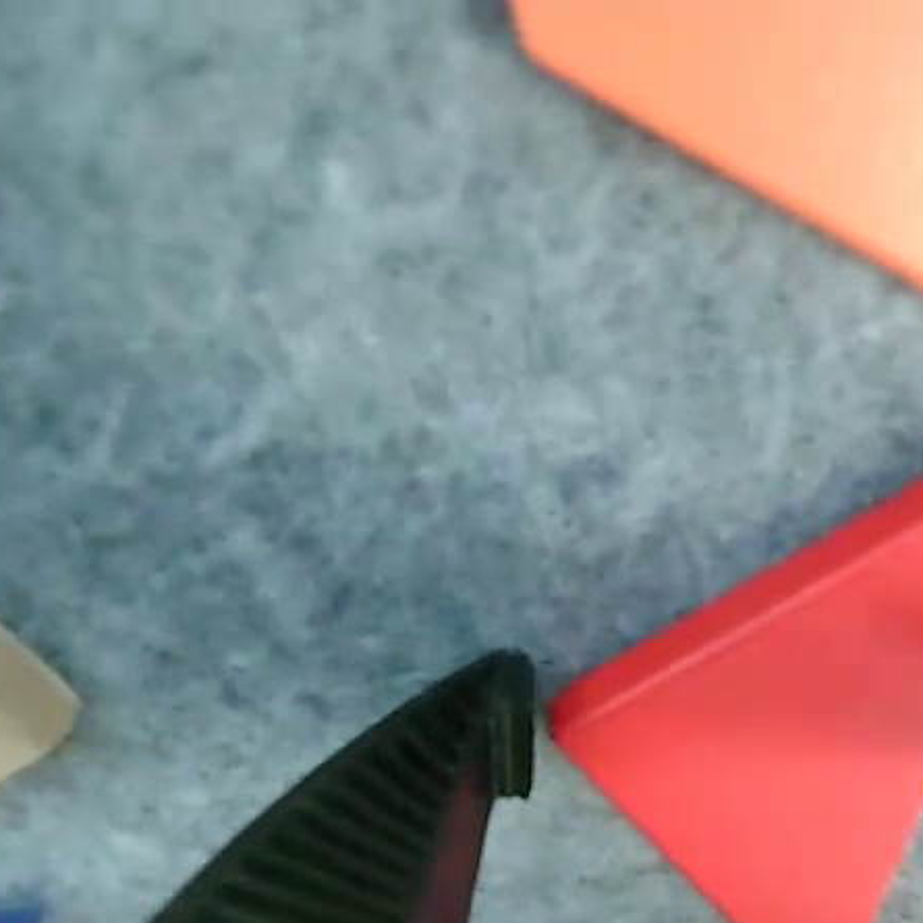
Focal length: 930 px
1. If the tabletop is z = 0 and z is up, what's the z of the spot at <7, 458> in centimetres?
0.0 centimeters
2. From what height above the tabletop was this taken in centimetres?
9.2 centimeters
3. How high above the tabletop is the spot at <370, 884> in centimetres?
3.5 centimeters
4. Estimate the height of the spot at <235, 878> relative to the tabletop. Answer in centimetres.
3.6 centimeters
